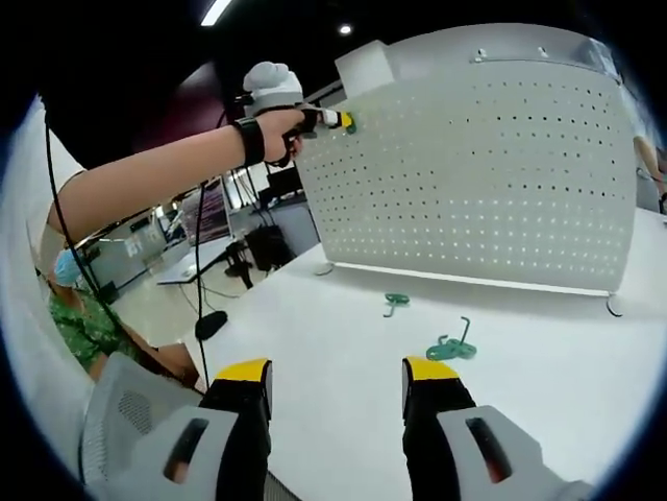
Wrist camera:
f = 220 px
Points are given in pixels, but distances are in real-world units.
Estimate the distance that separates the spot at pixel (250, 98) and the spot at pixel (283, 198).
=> ~2.86 m
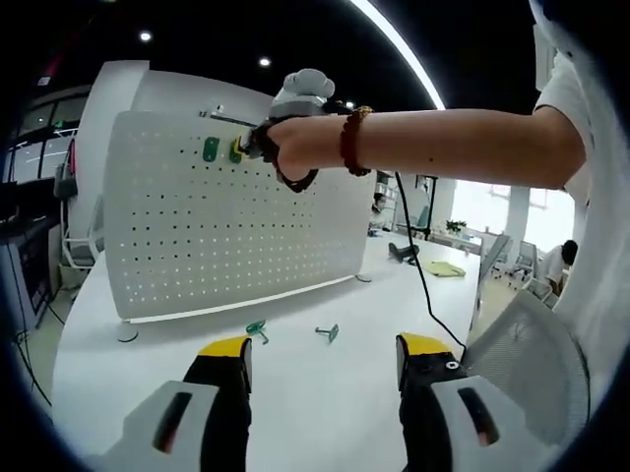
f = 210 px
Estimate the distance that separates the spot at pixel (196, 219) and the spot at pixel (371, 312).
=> ~0.43 m
